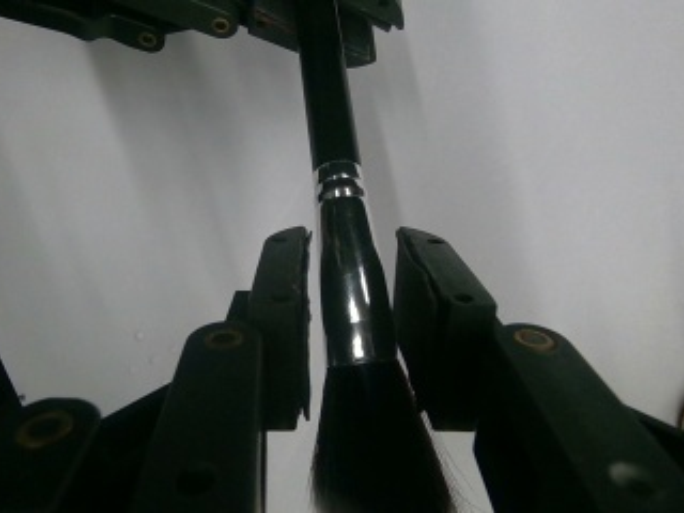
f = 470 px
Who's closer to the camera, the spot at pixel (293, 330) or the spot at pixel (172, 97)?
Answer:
spot at pixel (293, 330)
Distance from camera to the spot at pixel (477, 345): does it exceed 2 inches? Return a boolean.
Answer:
True
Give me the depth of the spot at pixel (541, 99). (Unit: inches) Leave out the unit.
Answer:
8.0
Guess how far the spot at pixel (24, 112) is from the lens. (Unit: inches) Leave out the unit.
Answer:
6.7
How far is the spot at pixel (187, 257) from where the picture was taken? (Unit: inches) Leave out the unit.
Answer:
7.4
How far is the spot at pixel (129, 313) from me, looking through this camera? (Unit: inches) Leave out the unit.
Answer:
7.3
